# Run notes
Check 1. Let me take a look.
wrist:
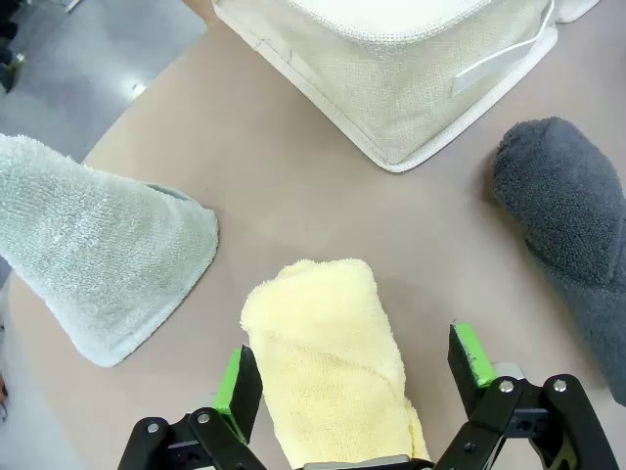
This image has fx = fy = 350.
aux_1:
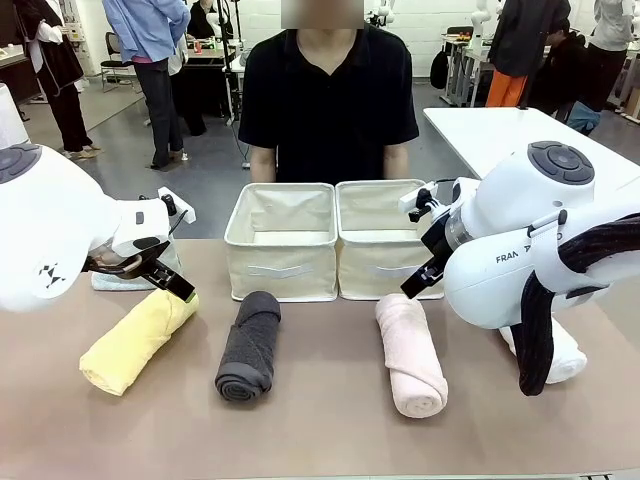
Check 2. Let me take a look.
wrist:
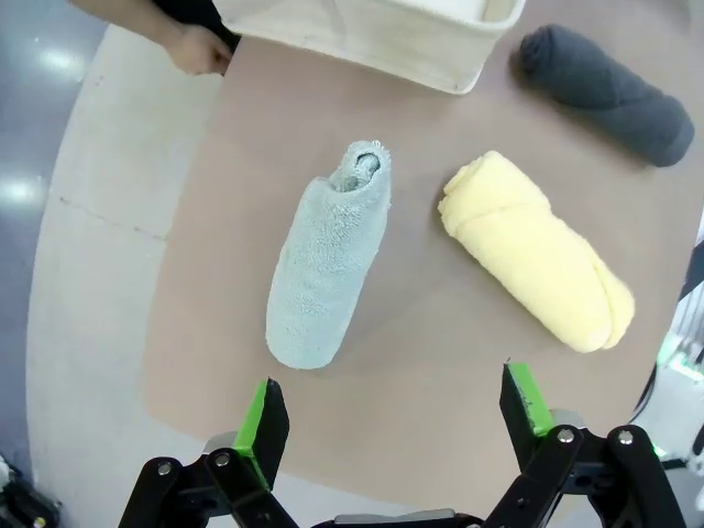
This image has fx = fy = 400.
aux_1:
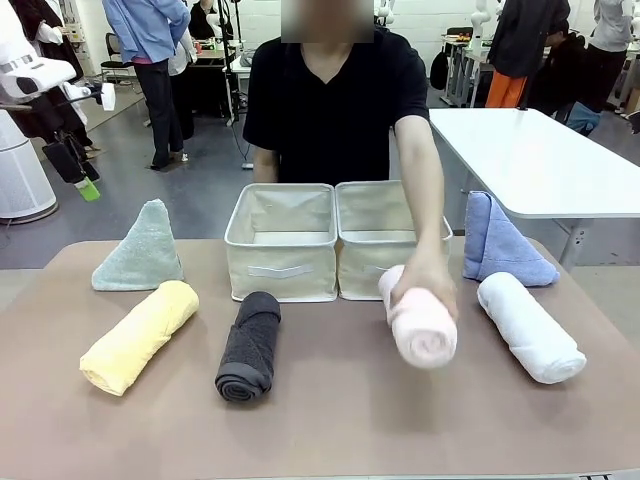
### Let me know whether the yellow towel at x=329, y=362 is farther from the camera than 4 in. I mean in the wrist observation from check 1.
yep

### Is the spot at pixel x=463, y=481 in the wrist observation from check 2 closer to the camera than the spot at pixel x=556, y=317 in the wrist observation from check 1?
nope

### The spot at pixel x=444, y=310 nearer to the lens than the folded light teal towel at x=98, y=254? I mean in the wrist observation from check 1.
nope

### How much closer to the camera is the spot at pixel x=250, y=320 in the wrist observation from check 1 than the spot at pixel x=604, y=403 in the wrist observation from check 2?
8.0 in

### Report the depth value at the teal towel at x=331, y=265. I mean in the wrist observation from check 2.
9.5 in

